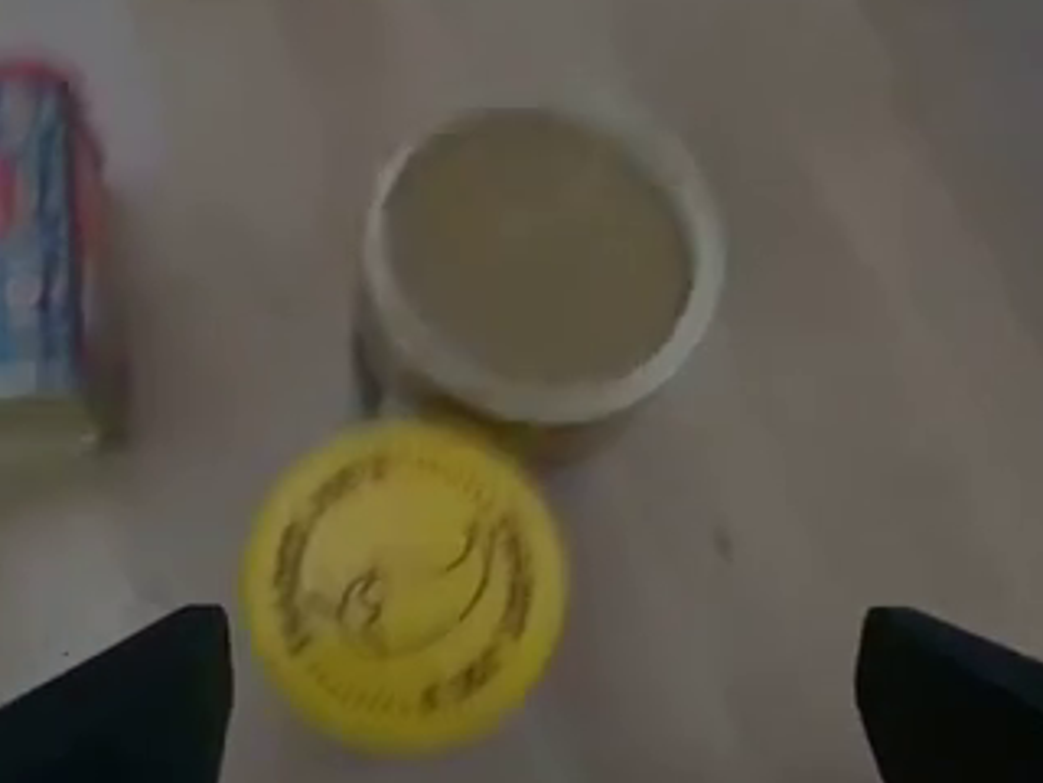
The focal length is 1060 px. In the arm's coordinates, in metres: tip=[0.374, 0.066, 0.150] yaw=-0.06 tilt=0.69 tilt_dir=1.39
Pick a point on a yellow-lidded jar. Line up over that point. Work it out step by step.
Yellow-lidded jar: pixel (405, 582)
Spot straight below the gripper: (486, 692)
Gap right in the picture ~ -0.011 m
Gap up in the picture ~ 0.015 m
Picture right, in the arm's axes = (cos(yaw), sin(yaw)) = (cos(-0.06), sin(-0.06)) = (0.998, -0.060)
Picture up, in the arm's axes = (-sin(yaw), cos(yaw)) = (0.060, 0.998)
Move = gap right * picture right + gap up * picture up = -0.011 * (0.998, -0.060) + 0.015 * (0.060, 0.998) = (-0.010, 0.016) m
Goal = tip + move = (0.374, 0.066) + (-0.010, 0.016) = (0.364, 0.082) m
Distance to move = sqrt((-0.010)**2 + 0.016**2) = 0.019 m
Lined up to begin with (within 0.02 m)? 0.019 < 0.02, so yes
